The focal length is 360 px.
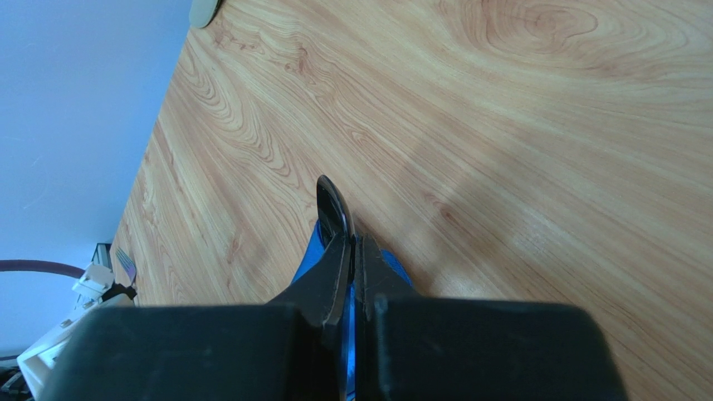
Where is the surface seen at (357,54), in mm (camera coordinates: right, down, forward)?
(4, -103, 254)

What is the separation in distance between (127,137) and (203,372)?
66.5 centimetres

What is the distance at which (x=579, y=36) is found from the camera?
15.7 cm

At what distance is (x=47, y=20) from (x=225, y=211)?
371mm

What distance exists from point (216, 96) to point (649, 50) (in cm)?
38.3

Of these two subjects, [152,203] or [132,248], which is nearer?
[152,203]

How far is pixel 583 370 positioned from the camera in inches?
1.19

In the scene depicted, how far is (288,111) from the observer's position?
303mm

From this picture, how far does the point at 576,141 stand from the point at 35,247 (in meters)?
0.803

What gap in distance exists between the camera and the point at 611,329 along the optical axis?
13.6 centimetres

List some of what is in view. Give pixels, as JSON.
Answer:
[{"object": "dark spoon bowl", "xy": [333, 208]}]

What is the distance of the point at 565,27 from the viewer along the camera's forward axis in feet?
0.529

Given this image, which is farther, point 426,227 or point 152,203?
point 152,203

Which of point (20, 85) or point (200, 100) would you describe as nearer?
point (200, 100)

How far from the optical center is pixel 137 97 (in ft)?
1.820

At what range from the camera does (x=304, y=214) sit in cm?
27.1

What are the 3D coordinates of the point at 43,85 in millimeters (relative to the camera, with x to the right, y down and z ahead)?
(-426, -157, 491)

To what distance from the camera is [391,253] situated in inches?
8.35
